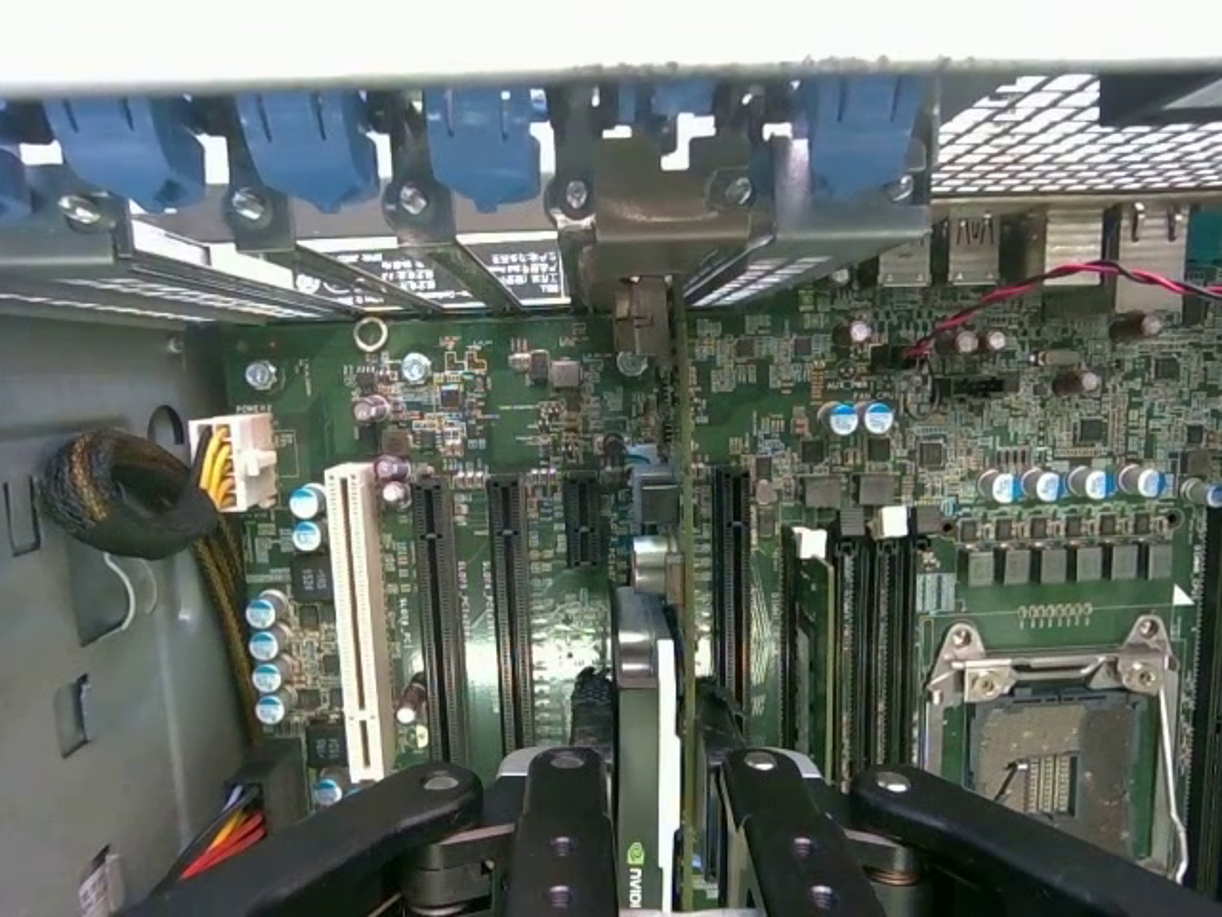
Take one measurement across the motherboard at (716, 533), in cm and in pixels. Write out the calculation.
Real size ≈ 26.7 cm
Edge pixels: (280, 486), (1206, 587)
Size in the image = √((1206 - 280)² + (587 - 486)²) = 931 px
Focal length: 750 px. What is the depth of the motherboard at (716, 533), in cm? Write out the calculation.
Distance = focal length · real size / size in the image = 750 · 26.7 / 931 = 21.5 cm
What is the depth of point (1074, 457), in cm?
21.1
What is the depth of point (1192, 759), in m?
0.22
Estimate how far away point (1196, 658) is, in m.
0.22
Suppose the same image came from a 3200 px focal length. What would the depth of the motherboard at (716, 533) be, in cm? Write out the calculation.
Distance = focal length · real size / size in the image = 3200 · 26.7 / 931 = 91.8 cm
